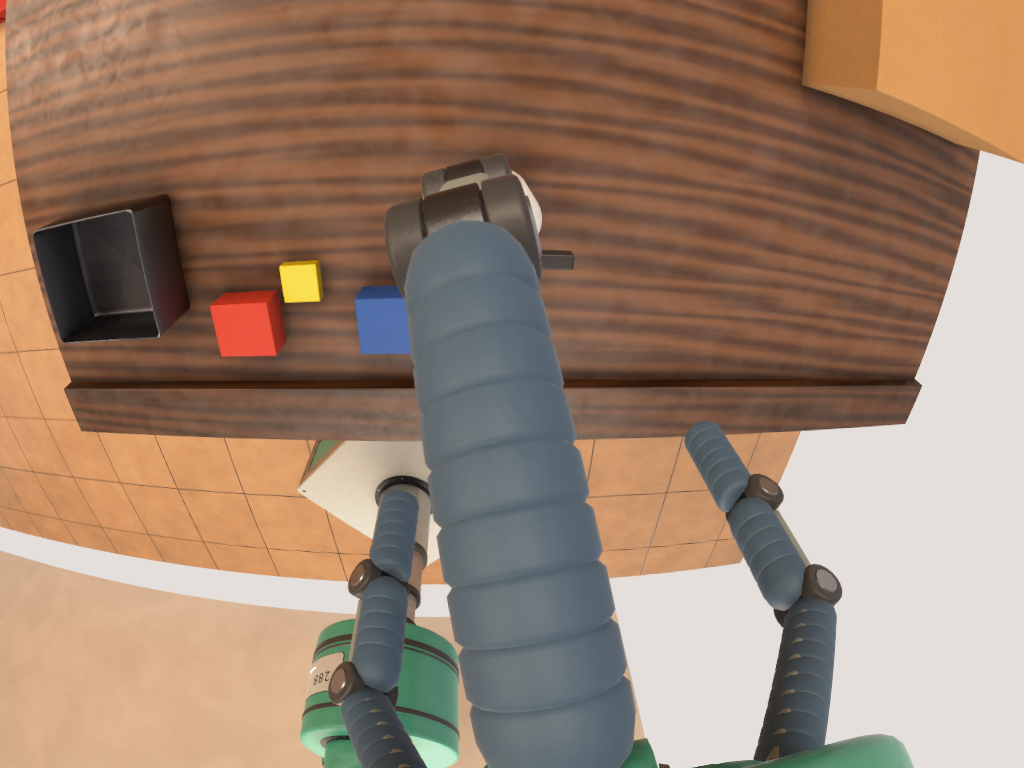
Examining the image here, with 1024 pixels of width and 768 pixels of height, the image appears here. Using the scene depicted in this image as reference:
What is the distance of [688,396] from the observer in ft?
2.29

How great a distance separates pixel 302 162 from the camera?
0.52 meters

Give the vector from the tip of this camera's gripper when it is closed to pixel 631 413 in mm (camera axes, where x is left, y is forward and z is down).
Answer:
(-165, 531, 38)

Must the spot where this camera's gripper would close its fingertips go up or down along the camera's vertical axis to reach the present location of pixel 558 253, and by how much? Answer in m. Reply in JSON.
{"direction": "up", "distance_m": 0.095}

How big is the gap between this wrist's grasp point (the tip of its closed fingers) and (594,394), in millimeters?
521

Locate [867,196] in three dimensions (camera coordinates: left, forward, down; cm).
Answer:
(-51.9, 56.9, -27.4)

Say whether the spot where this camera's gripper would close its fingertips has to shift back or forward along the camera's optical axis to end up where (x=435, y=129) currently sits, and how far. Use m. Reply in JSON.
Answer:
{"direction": "forward", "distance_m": 0.339}

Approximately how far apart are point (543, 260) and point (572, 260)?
2.0 centimetres

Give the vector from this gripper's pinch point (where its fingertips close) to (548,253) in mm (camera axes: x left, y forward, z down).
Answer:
(-19, 163, -95)

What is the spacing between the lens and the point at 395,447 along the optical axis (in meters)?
1.41

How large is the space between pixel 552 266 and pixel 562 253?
12 mm

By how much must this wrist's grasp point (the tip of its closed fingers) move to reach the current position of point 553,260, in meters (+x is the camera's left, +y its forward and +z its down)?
(-0.022, 0.165, -0.090)

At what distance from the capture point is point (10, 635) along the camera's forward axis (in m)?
1.69

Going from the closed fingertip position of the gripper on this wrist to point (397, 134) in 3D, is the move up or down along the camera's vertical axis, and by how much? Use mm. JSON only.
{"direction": "up", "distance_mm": 289}

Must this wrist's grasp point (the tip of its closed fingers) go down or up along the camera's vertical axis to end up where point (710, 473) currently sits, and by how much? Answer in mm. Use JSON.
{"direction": "down", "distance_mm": 27}

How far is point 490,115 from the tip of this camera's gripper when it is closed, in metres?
0.46

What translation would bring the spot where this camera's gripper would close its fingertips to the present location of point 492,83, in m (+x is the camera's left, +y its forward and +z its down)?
(0.028, 0.316, -0.340)

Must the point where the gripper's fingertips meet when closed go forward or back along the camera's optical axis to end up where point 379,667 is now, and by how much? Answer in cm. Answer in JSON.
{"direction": "back", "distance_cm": 4.7}

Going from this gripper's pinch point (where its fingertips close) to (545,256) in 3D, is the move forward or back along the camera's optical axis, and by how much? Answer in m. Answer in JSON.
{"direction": "forward", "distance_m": 0.163}
